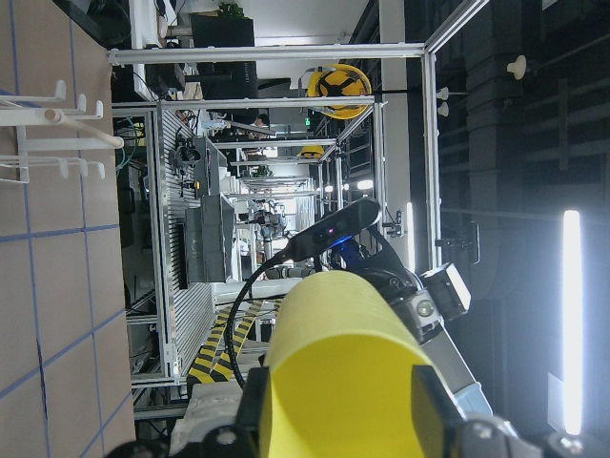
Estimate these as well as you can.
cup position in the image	(343, 371)
